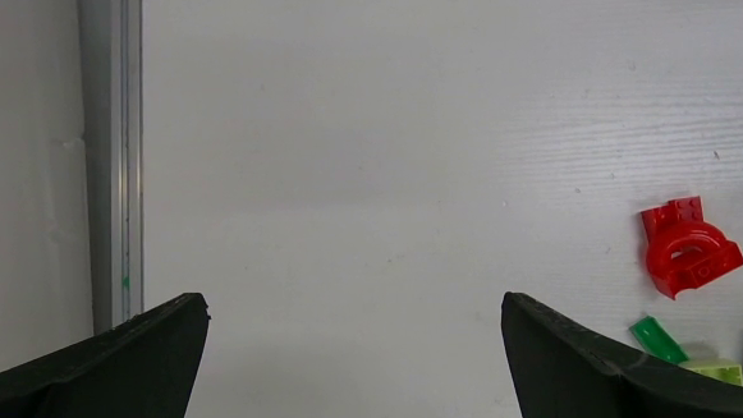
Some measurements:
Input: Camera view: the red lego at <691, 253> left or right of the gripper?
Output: right
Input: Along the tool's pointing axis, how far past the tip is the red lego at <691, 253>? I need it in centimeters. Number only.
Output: 11.3
